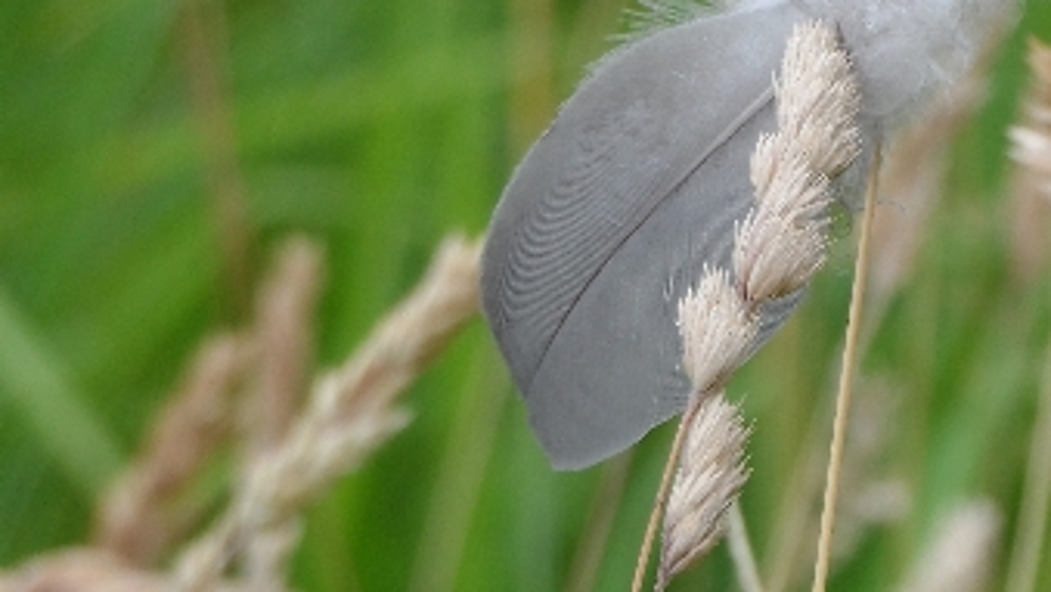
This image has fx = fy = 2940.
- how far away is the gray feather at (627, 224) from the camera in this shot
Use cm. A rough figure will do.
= 24
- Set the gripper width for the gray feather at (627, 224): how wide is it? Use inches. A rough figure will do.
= 1
